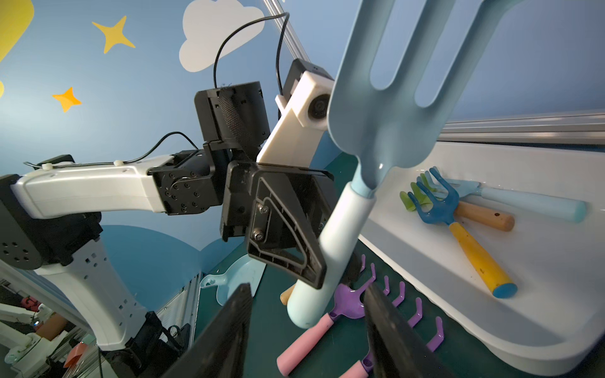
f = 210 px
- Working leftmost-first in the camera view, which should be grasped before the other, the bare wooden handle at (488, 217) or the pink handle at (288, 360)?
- The pink handle.
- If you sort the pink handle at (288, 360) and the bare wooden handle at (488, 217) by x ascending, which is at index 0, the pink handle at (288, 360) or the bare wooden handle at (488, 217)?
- The pink handle.
